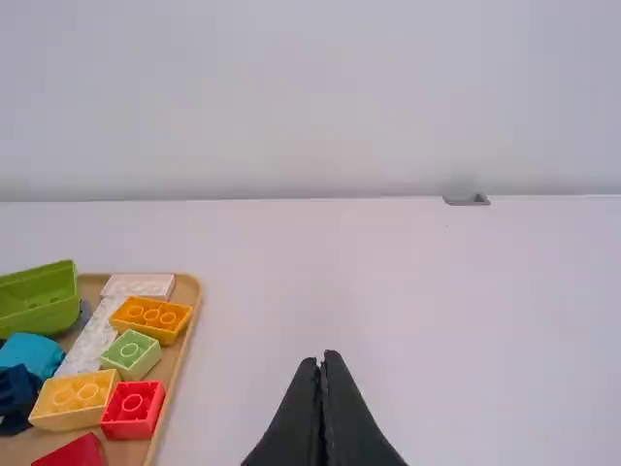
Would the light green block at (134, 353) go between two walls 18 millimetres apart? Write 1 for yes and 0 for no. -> 0
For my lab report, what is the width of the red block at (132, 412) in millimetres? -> 34
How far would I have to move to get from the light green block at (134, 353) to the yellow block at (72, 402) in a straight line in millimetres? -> 50
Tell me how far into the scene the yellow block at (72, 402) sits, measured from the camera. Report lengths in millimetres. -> 261
